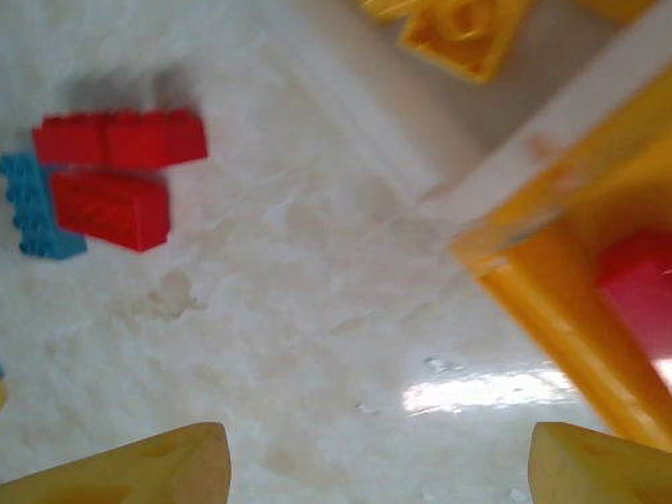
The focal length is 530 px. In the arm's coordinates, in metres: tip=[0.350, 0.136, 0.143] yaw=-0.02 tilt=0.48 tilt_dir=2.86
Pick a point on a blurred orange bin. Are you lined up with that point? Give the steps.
Blurred orange bin: at (551, 325)
Where the gripper would land: (502, 279)
Error right in the image ~ 0.016 m
Error up in the image ~ -0.014 m
Image right, in the arm's axes = (cos(yaw), sin(yaw)) = (cos(-0.02), sin(-0.02)) = (1.000, -0.020)
Image up, in the arm's axes = (-sin(yaw), cos(yaw)) = (0.020, 1.000)
Move = error right * image right + error up * image up = 0.016 * (1.000, -0.020) + (-0.014) * (0.020, 1.000) = (0.016, -0.014) m
Goal = tip + move = (0.350, 0.136) + (0.016, -0.014) = (0.366, 0.122) m
Length of the move = sqrt(0.016**2 + (-0.014)**2) = 0.021 m
Lined up (within 0.02 m)? 0.021 >= 0.02, so no
